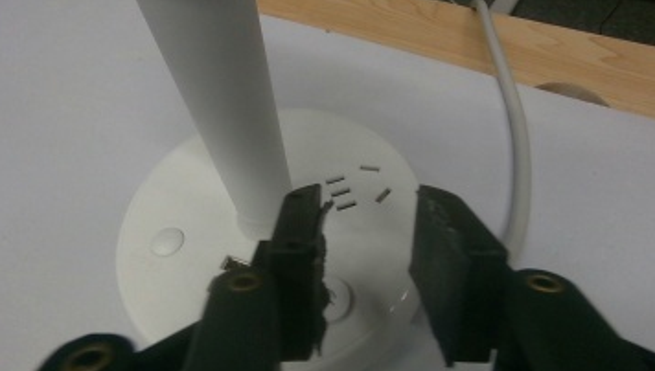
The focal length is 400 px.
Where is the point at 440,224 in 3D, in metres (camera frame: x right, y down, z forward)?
(0.024, 0.008, 0.083)

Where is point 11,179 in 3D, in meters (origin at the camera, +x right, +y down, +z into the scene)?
(-0.164, -0.003, 0.207)

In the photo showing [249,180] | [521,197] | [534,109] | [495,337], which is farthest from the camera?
[534,109]

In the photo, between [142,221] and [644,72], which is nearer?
[142,221]

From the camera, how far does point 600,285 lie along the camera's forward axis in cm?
15.5

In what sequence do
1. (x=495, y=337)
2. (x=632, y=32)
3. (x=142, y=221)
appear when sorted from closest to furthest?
(x=495, y=337)
(x=142, y=221)
(x=632, y=32)

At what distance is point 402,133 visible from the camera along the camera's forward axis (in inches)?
8.23

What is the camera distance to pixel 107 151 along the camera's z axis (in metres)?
0.21

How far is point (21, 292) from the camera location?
0.553ft

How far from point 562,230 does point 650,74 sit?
0.16m

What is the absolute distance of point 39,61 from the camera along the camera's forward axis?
0.879ft

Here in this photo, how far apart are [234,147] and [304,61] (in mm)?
156

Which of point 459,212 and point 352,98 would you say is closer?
point 459,212

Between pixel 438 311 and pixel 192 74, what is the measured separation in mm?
74

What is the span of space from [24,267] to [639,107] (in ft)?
1.10

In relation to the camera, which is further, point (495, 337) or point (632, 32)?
point (632, 32)

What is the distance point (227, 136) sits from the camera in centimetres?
10.4

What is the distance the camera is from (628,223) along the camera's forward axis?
170 mm

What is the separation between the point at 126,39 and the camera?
0.908ft

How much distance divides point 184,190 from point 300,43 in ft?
0.47

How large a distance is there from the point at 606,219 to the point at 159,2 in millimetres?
187

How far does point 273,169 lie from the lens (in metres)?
0.12

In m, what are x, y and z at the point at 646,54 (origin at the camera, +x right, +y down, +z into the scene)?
(0.213, -0.088, 0.267)
